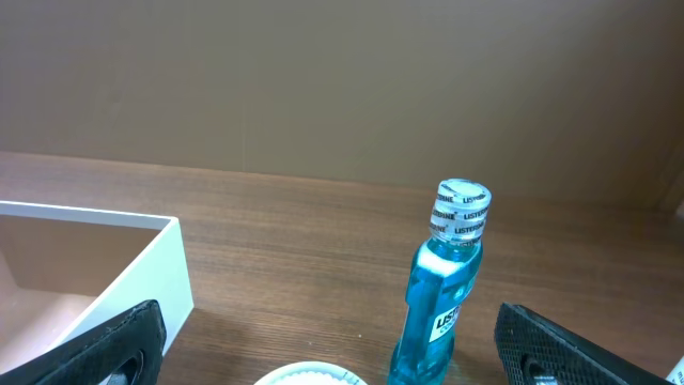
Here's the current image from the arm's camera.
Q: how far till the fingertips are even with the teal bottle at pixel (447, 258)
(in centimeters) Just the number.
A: 10.3
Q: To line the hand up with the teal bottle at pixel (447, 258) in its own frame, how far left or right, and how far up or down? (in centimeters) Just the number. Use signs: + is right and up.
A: 6.5, -5.3
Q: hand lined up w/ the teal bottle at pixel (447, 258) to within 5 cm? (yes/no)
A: No
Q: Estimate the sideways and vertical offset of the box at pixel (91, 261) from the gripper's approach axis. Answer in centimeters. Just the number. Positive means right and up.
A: -23.4, -12.3
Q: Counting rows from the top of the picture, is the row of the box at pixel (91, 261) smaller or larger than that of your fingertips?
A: Smaller
